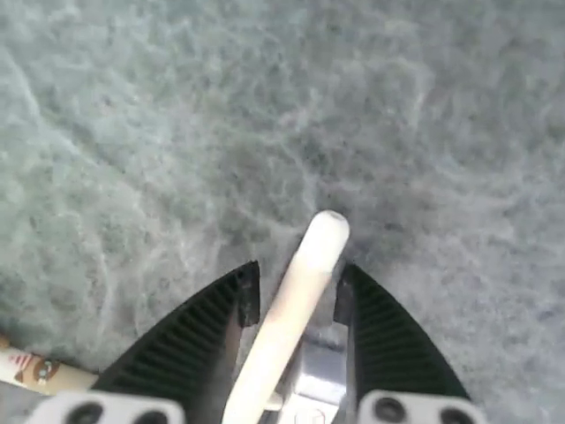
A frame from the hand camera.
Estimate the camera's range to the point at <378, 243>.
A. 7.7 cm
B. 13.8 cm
B
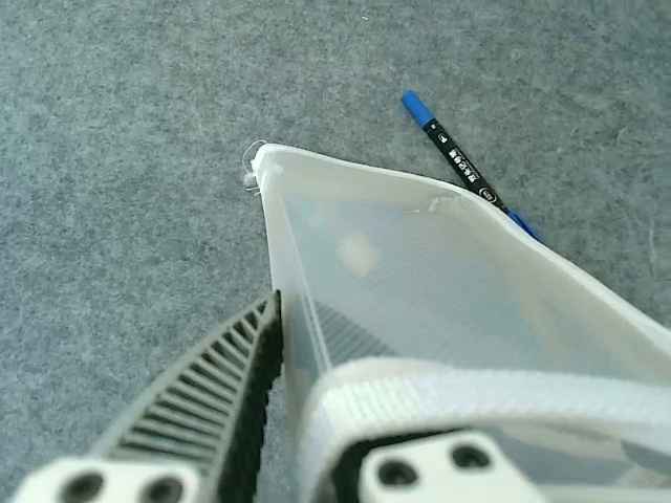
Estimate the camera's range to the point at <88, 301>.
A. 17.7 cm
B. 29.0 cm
B
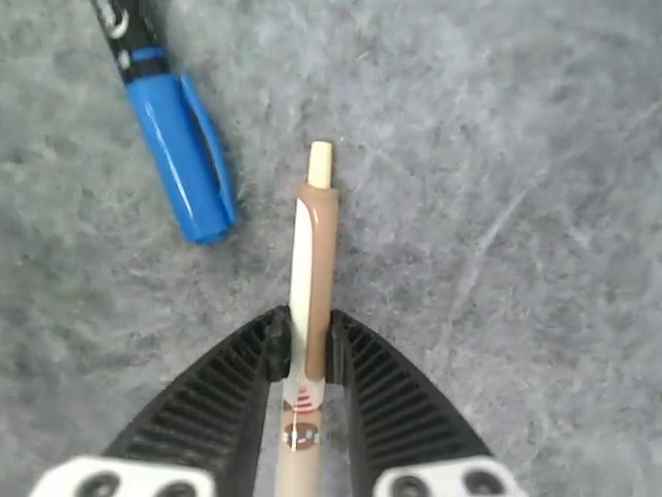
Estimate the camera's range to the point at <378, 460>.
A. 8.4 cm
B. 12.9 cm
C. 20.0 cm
A
